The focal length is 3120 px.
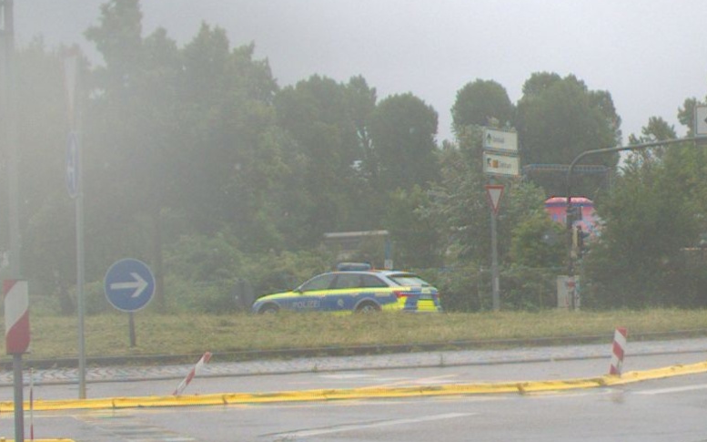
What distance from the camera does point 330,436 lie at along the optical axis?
23329 millimetres

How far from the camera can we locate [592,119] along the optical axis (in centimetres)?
4554

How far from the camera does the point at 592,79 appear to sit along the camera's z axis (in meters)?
45.5

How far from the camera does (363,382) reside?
103 feet

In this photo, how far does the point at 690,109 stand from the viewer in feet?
149

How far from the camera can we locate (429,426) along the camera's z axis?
80.1ft

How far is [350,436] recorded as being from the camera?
23.2 m
